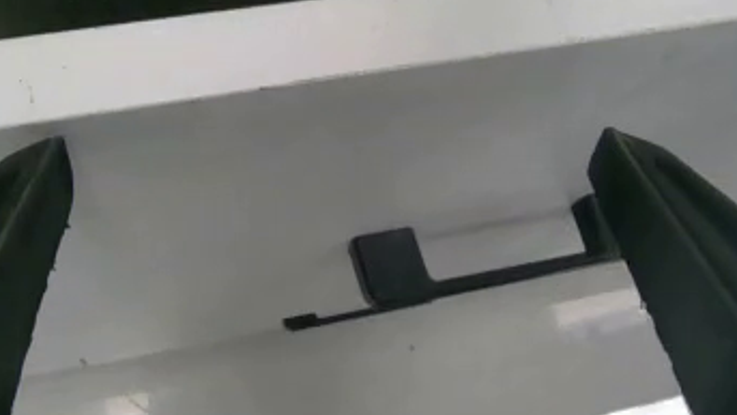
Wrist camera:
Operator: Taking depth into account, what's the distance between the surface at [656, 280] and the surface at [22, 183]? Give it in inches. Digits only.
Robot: 4.0
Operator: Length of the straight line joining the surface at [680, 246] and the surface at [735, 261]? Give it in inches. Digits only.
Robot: 0.3
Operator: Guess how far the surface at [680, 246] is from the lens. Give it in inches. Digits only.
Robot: 4.2
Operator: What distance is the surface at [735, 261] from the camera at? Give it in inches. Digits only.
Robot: 4.0
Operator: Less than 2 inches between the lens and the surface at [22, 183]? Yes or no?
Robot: no
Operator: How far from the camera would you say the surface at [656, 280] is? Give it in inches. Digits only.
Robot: 4.5
